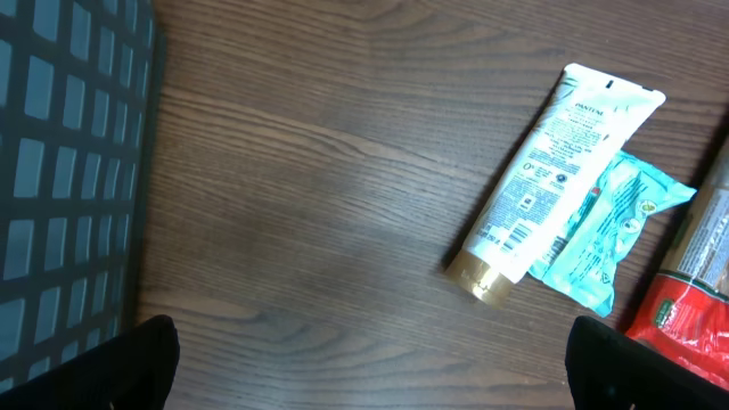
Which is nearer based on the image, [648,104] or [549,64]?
[648,104]

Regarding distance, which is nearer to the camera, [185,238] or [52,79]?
[52,79]

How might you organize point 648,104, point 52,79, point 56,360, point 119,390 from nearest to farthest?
point 119,390
point 52,79
point 56,360
point 648,104

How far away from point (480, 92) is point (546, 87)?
2.31 inches

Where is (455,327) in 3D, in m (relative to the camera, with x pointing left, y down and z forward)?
(-0.076, 0.103, 0.314)

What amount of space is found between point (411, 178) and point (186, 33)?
0.737 feet

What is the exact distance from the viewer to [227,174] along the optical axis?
30.8 centimetres

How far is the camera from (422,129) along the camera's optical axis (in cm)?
31.4

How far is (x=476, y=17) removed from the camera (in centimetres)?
31.7

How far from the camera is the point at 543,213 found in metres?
0.28

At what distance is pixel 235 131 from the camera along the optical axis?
1.012ft

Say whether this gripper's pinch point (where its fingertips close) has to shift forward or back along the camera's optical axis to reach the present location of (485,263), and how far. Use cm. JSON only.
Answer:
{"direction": "forward", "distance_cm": 17.8}

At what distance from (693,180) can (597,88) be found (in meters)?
0.13

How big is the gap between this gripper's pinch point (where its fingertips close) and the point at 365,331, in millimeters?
228

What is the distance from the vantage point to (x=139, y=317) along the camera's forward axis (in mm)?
305

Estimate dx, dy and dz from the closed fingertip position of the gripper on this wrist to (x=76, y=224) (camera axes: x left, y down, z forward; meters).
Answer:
(0.160, -0.023, 0.108)

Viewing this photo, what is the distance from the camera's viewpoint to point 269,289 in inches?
12.16

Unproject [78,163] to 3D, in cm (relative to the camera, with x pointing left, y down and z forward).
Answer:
(15.6, -2.3, 19.8)

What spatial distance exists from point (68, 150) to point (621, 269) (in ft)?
1.34

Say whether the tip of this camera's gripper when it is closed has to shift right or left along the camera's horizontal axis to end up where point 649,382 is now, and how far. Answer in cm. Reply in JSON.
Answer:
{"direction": "right", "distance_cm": 5.2}

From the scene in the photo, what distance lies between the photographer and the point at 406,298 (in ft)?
1.03

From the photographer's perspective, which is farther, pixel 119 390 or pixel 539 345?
pixel 539 345

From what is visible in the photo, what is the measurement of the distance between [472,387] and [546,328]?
0.08m

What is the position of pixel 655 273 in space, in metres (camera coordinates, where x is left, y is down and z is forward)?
(-0.253, 0.059, 0.320)

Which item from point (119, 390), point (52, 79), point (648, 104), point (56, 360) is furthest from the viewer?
point (648, 104)

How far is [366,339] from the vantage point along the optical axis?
31.2 centimetres

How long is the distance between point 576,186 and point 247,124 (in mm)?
266
